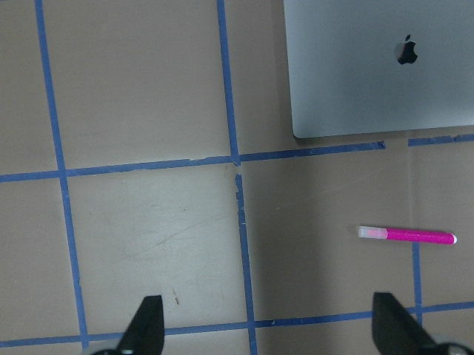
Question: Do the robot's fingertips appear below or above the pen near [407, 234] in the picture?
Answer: below

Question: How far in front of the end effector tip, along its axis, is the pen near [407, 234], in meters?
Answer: 0.314

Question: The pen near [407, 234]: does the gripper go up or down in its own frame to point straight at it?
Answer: down

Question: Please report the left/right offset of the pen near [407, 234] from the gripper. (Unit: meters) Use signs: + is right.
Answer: +0.219

